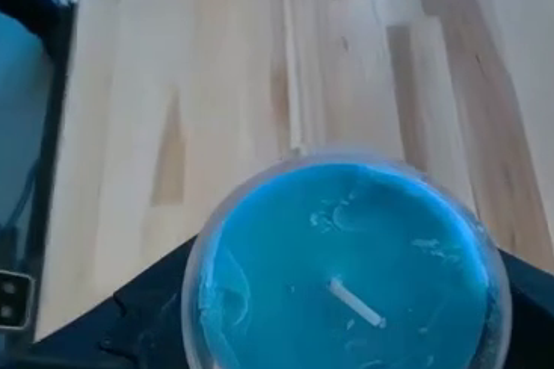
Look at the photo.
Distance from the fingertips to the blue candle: 3.2cm.
